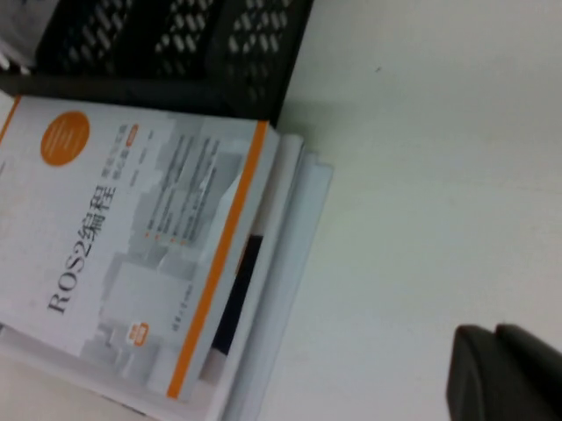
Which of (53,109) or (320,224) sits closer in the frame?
(320,224)

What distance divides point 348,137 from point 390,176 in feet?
0.163

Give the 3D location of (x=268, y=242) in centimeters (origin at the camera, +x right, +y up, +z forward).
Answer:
(-0.6, -1.3, 36.9)

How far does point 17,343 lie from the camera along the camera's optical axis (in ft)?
1.349

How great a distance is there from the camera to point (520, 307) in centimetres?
31.2

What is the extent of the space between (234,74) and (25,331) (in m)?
0.241

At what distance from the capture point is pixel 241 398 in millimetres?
356

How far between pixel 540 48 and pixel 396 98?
102 mm

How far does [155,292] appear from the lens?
349 mm

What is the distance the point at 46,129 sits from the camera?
455 millimetres

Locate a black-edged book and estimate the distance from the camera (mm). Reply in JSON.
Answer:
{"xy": [238, 297], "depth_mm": 361}

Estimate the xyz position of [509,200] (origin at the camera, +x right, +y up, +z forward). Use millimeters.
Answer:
(149, 16, 339)

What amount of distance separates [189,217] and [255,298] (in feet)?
0.233

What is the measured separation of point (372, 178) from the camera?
0.383m

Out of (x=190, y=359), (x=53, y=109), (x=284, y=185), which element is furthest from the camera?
(x=53, y=109)

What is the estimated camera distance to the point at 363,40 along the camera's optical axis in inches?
17.17

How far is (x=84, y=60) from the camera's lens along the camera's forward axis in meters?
0.521

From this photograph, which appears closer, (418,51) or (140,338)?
(140,338)
